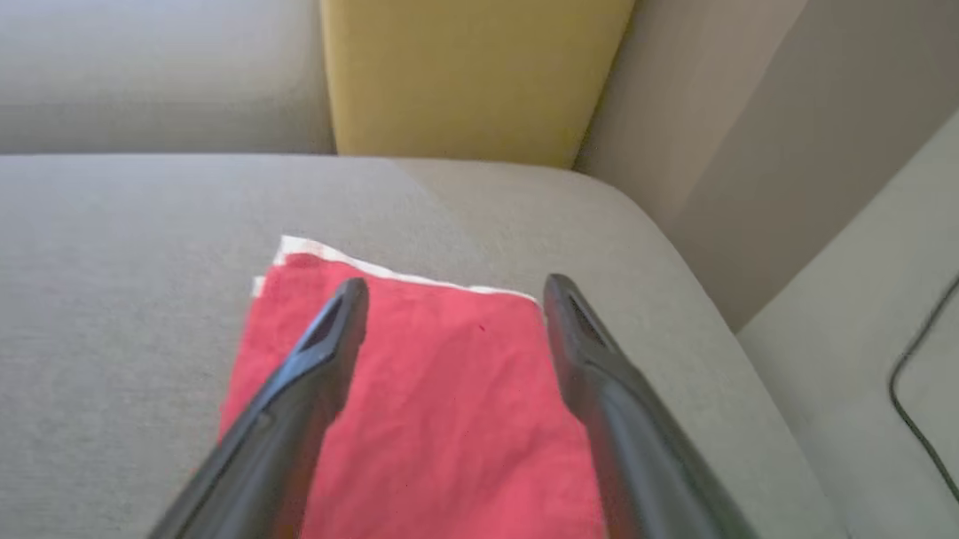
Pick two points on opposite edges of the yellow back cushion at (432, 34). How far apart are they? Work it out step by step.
Physical span ≈ 31.1 cm
Opposite edges: (322, 34), (625, 34)
Apparent span = 625 − 322 = 303 px
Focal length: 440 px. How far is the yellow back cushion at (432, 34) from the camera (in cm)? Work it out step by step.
Depth = focal length × physical span / apparent span = 440 × 31.1 / 303 = 45.2 cm
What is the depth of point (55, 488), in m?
0.17
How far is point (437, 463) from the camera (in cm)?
17.8
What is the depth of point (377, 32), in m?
0.41
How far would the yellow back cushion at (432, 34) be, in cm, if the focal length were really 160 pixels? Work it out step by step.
Depth = focal length × physical span / apparent span = 160 × 31.1 / 303 = 16.4 cm
